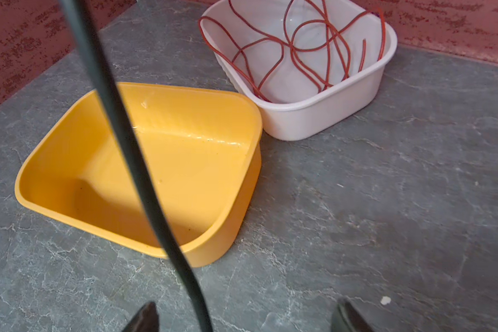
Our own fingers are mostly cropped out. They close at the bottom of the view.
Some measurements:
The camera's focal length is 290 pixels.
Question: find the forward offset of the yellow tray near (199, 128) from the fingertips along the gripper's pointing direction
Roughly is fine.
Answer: 10 in.

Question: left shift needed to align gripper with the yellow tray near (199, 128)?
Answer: Yep.

